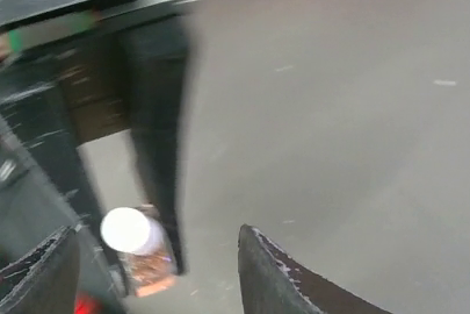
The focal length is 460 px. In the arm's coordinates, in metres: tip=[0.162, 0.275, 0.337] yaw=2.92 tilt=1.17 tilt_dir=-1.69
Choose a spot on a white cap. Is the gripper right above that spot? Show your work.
White cap: at (129, 230)
Going straight down, the gripper lands at: (240, 284)
Error right in the picture ≈ -0.013 m
Error up in the picture ≈ 0.003 m
Picture right, in the arm's axes = (cos(yaw), sin(yaw)) = (cos(2.92), sin(2.92)) = (-0.976, 0.220)
Picture up, in the arm's axes = (-sin(yaw), cos(yaw)) = (-0.220, -0.976)
Move = error right · picture right + error up · picture up = -0.013 · (-0.976, 0.220) + 0.003 · (-0.220, -0.976) = (0.012, -0.006) m
Goal = tip + move = (0.162, 0.275) + (0.012, -0.006) = (0.174, 0.269) m
Distance to move = √(0.012² + (-0.006)²) = 0.013 m
Lined up (within 0.02 m)? 0.013 < 0.02, so yes
